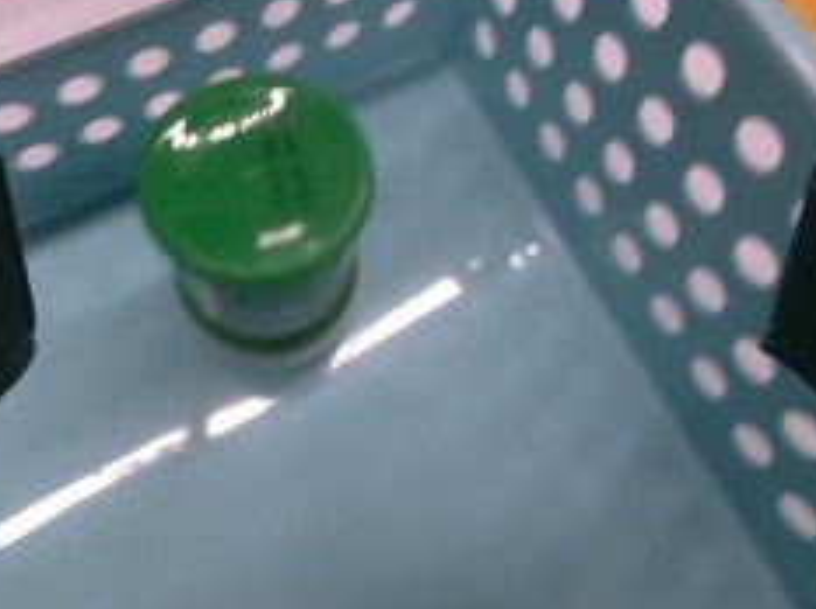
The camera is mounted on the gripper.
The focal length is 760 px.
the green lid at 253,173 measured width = 0.039 m
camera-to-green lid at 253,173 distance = 0.126 m
